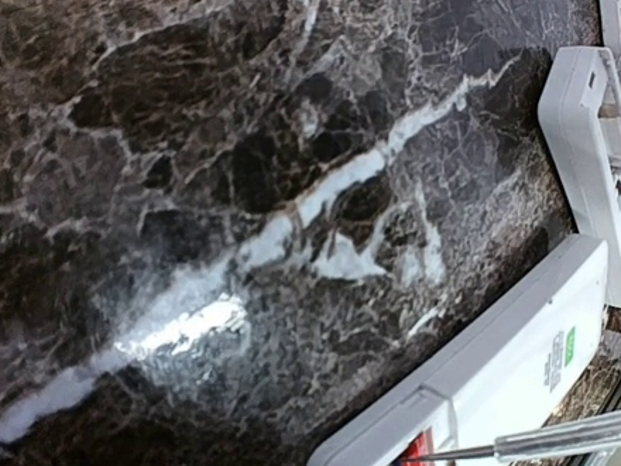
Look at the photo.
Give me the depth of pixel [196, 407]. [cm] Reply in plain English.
Pixel [196, 407] appears at a camera distance of 7.8 centimetres.
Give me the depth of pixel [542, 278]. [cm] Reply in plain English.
Pixel [542, 278] appears at a camera distance of 14.0 centimetres.
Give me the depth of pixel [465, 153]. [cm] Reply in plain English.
Pixel [465, 153] appears at a camera distance of 11.8 centimetres.
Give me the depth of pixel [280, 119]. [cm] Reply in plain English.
Pixel [280, 119] appears at a camera distance of 8.0 centimetres.
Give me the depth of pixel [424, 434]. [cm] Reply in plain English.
Pixel [424, 434] appears at a camera distance of 10.2 centimetres.
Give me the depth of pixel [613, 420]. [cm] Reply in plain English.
Pixel [613, 420] appears at a camera distance of 7.9 centimetres.
